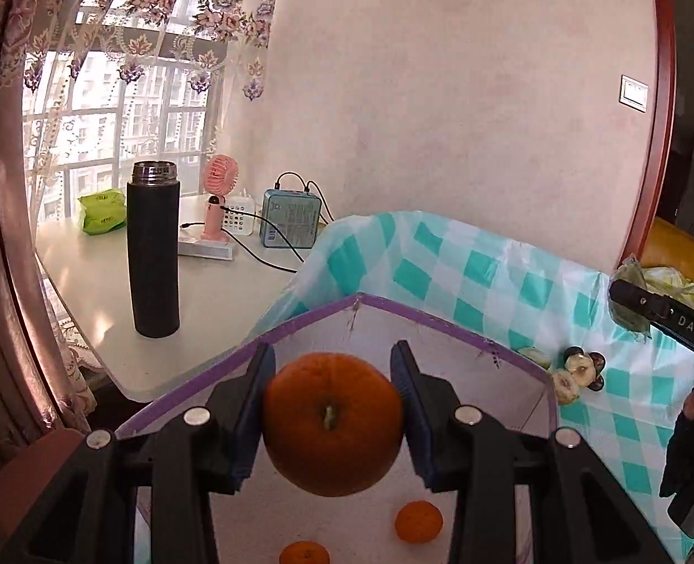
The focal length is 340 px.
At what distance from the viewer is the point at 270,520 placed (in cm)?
24.0

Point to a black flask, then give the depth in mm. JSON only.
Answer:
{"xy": [153, 251], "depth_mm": 350}

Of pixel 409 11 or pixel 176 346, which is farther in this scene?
pixel 409 11

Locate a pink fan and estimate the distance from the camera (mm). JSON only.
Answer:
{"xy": [219, 204], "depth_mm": 701}

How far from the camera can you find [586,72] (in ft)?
2.133

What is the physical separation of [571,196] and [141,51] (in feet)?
4.009

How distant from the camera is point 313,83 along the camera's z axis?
0.840 meters

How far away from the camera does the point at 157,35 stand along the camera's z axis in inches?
24.27

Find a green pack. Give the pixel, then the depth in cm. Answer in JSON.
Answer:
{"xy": [102, 212], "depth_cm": 63.6}

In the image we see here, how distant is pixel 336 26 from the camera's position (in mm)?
748

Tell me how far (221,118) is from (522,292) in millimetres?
1027

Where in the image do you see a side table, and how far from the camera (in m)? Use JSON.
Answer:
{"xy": [80, 279], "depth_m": 0.455}

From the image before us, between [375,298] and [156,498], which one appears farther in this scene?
[375,298]

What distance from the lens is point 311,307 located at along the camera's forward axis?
0.373m

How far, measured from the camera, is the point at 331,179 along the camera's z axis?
2.954 feet

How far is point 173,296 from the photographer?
1.312ft

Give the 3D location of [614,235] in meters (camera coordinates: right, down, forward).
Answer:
(0.765, -0.120, 0.752)

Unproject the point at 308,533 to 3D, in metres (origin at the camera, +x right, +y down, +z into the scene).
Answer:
(-0.031, 0.216, 0.236)

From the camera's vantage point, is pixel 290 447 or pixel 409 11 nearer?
pixel 290 447

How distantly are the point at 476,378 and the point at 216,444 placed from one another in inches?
13.55

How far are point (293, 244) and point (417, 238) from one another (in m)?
0.302

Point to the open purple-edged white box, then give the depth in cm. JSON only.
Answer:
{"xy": [447, 341], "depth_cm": 36.8}
